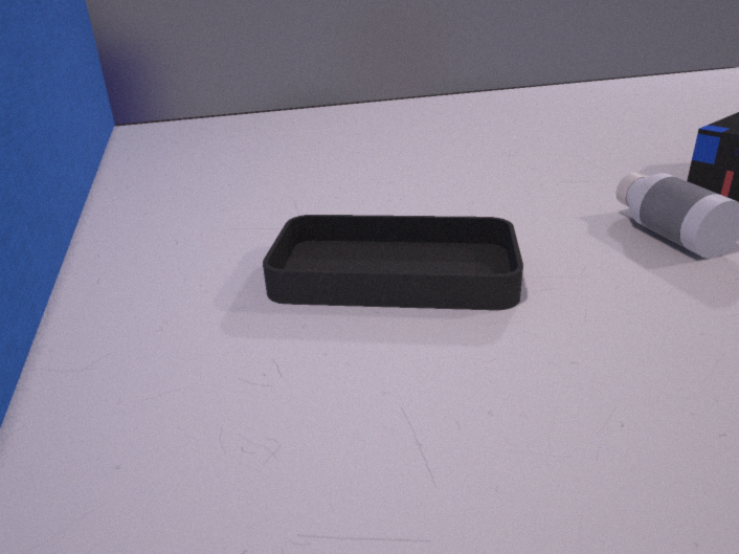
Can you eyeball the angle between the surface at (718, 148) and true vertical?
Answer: 0°
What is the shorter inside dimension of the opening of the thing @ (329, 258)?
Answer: 96 millimeters
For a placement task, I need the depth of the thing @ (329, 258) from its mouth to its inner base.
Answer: 22 millimeters
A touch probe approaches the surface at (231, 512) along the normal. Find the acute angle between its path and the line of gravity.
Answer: 0°
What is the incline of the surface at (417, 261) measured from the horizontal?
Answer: 0°
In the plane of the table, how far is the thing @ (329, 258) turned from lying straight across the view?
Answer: 7°
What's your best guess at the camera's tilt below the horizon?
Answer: 28°
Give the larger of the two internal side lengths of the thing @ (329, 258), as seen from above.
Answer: 175 millimeters
